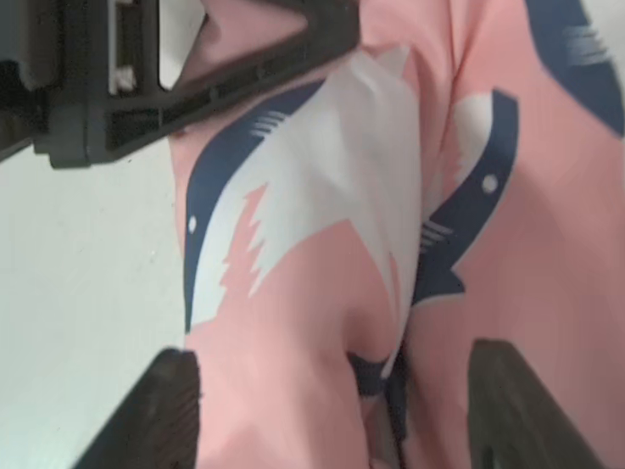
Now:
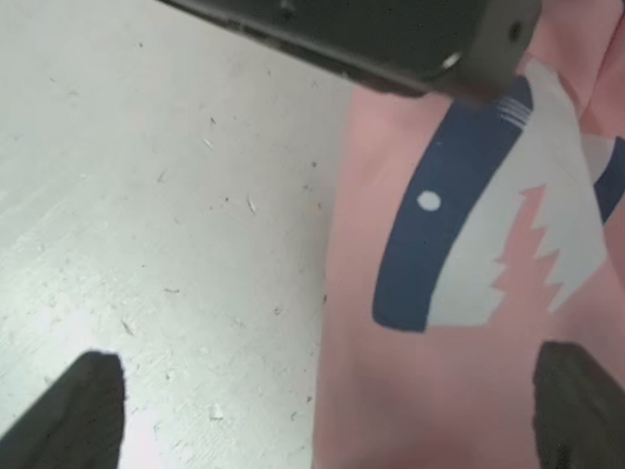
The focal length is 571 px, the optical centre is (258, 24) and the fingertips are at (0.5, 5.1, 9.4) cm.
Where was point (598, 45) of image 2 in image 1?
[434, 8]
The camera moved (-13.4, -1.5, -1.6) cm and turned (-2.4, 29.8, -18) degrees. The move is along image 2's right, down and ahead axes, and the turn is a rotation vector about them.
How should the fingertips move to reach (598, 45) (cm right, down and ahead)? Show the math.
Same point in image 1: (434, 8)
Lens distortion: small
Corrected for the turn = (434, 8) rotated by (2.4, -29.8, 18) degrees = (135, -8)
Disparity in x = 135 - 598 = -463 px
Pixels from centre = 135 - 258 = -123 px
Depth = (focal length * move right - pixels from centre * move ahead) / disparity = (571 * (-13.4) - (-123) * (-1.6)) / (-463) = (-7651.4 - 196.8) / (-463) = -7848.2 / (-463) = 17.0 cm
Right of the camera = (x - centre x) * depth / focal length = (598 - 258) * 17.0 / 571 = 10.1 cm
Down from the camera = (y - centre y) * depth / focal length = (45 - 24) * 17.0 / 571 = 0.6 cm
Offset = (right, down, depth) - fingertips = (10.1, 0.6, 17.0) - (0.5, 5.1, 9.4) = (9.6, -4.5, 7.6) cm
Is that point where the fingertips would close? no
